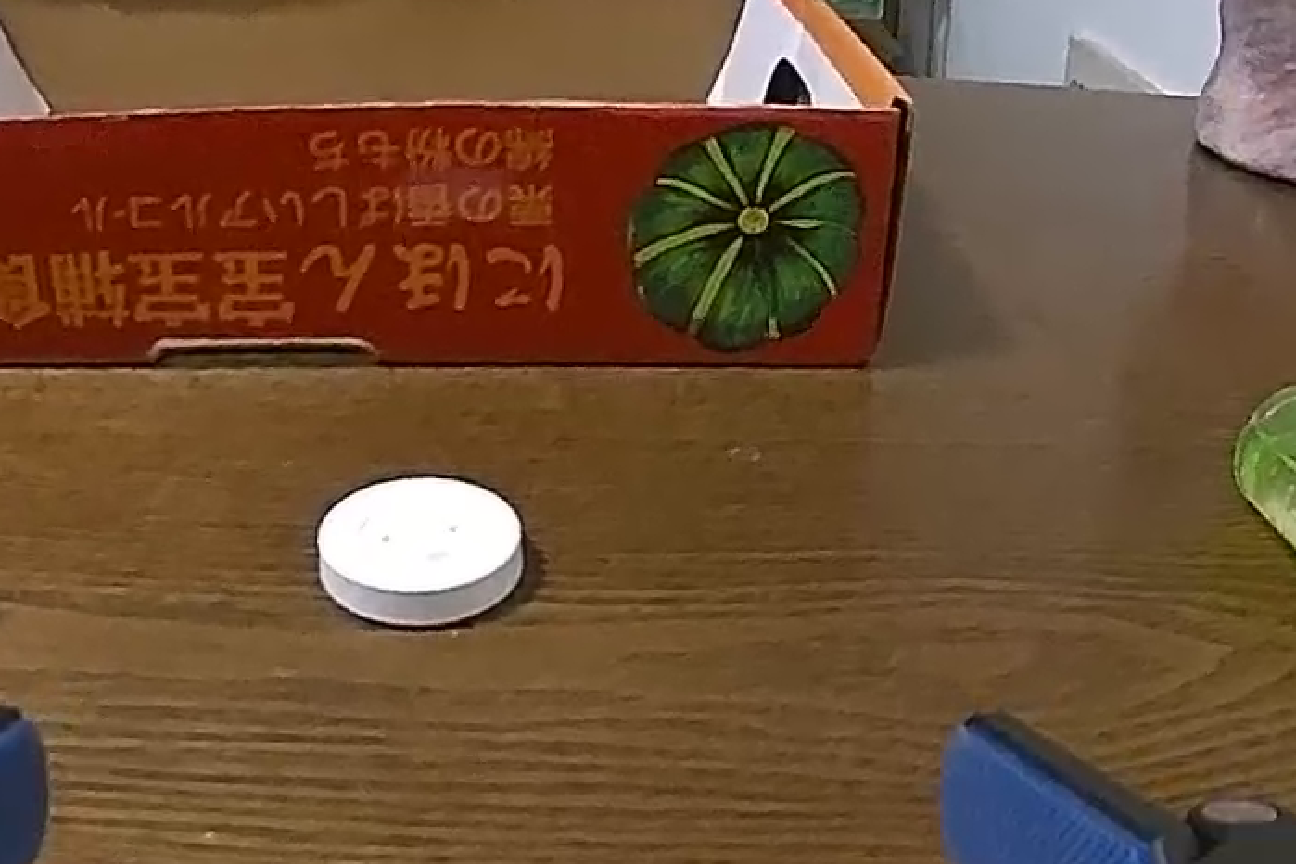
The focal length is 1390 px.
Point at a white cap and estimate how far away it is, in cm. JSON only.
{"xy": [406, 553], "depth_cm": 26.6}
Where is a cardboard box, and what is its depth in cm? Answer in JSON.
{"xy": [418, 160], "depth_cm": 32.7}
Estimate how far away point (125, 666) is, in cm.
25.0
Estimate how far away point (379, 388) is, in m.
0.345
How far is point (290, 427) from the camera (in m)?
0.330
